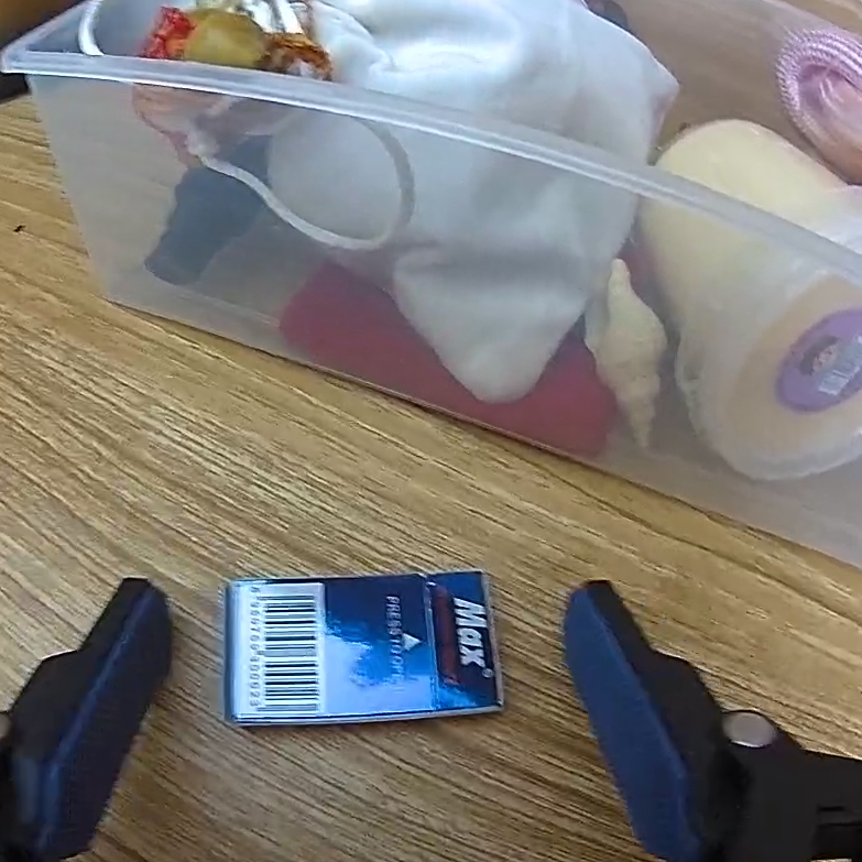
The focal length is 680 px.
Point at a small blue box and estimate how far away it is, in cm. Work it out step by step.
Pixel: (342, 646)
Edges: (225, 654), (495, 643)
Size in pixels = √((495 - 225)² + (654 - 643)²) = 270 px
Actual size ≈ 4.8 cm
Distance from the camera = focal length · actual size / size in pixels = 680 · 4.8 / 270 = 12.1 cm
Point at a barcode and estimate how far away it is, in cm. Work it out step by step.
Pixel: (281, 617)
Edges: (246, 650), (323, 649)
Size in pixels = √((323 - 246)² + (650 - 649)²) = 77 px
Actual size ≈ 1.3 cm
Distance from the camera = focal length · actual size / size in pixels = 680 · 1.3 / 77 = 11.5 cm
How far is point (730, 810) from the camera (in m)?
0.06
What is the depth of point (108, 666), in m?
0.09
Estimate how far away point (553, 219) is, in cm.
9.6
